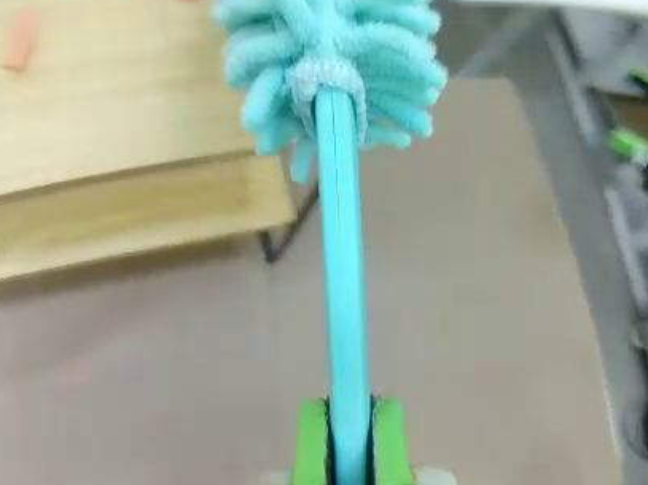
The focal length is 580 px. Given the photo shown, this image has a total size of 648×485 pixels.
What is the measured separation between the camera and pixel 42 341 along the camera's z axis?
0.563 meters

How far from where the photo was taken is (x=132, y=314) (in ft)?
1.949

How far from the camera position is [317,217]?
692mm

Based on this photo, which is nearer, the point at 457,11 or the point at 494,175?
the point at 494,175

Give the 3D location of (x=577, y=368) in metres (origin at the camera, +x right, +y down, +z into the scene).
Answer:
(0.336, 0.164, 0.705)

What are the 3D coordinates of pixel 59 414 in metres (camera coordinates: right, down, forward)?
(-0.280, 0.179, 0.548)

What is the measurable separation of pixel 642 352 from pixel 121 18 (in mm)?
1955

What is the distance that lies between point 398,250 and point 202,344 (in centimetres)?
25.3

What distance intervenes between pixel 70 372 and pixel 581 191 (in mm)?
1755

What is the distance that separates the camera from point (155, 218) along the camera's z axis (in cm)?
46.3

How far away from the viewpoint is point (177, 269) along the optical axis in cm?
61.8

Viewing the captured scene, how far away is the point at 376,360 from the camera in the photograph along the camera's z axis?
64.4cm

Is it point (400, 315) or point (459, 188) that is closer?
point (400, 315)

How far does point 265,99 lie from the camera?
5.68 inches

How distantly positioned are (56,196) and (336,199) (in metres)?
0.386

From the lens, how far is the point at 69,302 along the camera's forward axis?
580 millimetres

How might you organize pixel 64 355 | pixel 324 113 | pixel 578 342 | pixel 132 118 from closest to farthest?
pixel 324 113 → pixel 132 118 → pixel 64 355 → pixel 578 342
